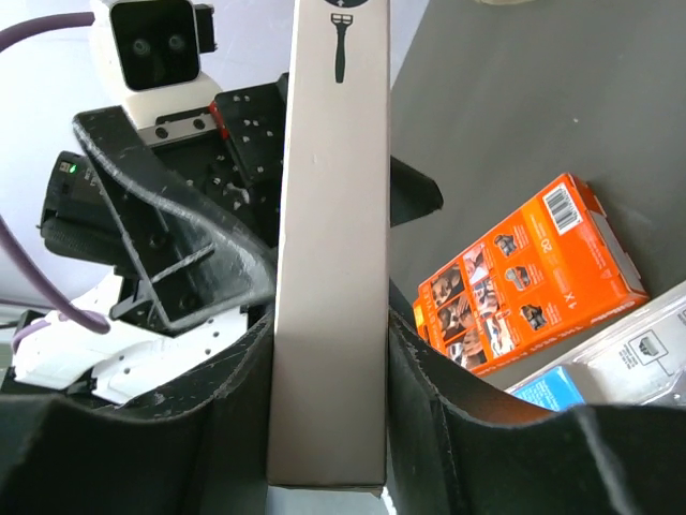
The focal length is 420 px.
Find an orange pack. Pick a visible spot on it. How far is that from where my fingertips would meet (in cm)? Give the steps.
Where the fingertips would meet: pixel (332, 318), depth ≈ 14.9 cm
Orange pack: pixel (551, 273), depth ≈ 28.9 cm
Ahead = object depth - fingertip depth = 28.9 - 14.9 = 14.0 cm
Right of the fingertips ≈ 14.8 cm
Down from the fingertips ≈ -1.2 cm
Straight-line distance = sqrt(ahead^2 + right^2 + down^2) = sqrt(14.0^2 + 14.8^2 + (-1.2)^2) = 20.4 cm
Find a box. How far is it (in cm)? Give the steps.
Pixel: (327, 421)
Opposite edges: (279, 243), (385, 245)
Apparent size = sqrt((385 - 279)^2 + (245 - 243)^2) = 106 px
Actual size ≈ 3.0 cm
Distance = focal length * actual size / apparent size = 420 * 3.0 / 106 = 11.9 cm
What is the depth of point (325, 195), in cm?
12.0
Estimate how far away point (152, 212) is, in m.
0.184
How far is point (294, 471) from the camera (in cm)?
10.8
